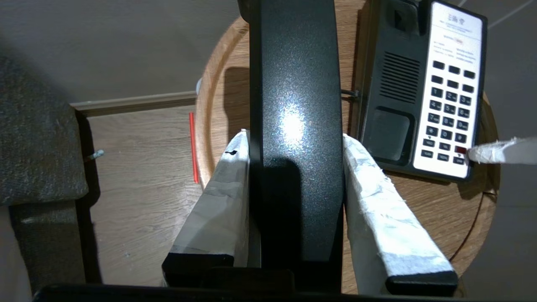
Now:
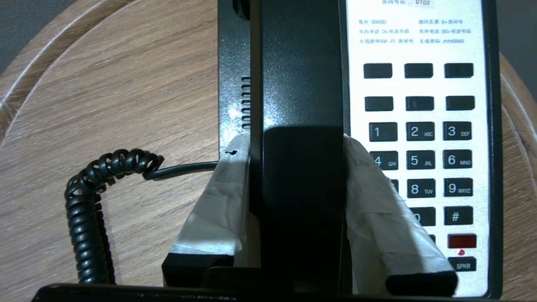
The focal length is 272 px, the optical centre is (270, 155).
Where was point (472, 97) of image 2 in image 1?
[473, 87]
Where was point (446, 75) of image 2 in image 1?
[464, 75]
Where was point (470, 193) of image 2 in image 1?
[466, 129]
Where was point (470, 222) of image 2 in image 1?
[465, 142]
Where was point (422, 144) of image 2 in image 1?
[450, 102]
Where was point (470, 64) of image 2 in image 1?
[474, 73]
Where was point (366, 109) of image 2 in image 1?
[431, 80]
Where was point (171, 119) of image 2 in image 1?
hidden
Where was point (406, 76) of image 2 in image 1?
[448, 71]
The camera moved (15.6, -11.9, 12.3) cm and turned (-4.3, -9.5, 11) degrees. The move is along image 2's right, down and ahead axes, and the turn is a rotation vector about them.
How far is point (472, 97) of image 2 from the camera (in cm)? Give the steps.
Same point in image 1: (473, 87)
Lens distortion: small
Corrected for the turn = (473, 87) rotated by (4.3, 9.5, -11) degrees = (538, 2)
Disparity in y = 2 - 97 = -95 px
Pixels from centre = 2 - 155 = -153 px
Depth = (focal length × move down - pixels from centre × move ahead) / disparity = (272 × (-11.9) - (-153) × 12.3) / (-95) = (-3236.8 - (-1881.9)) / (-95) = -1354.9 / (-95) = 14.3 cm
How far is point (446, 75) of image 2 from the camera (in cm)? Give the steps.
Same point in image 1: (464, 75)
Lens distortion: small
Corrected for the turn = (464, 75) rotated by (4.3, 9.5, -11) degrees = (524, -9)
Disparity in y = -9 - 75 = -84 px
Pixels from centre = -9 - 155 = -164 px
Depth = (focal length × move down - pixels from centre × move ahead) / disparity = (272 × (-11.9) - (-164) × 12.3) / (-84) = (-3236.8 - (-2017.2)) / (-84) = -1219.6 / (-84) = 14.5 cm
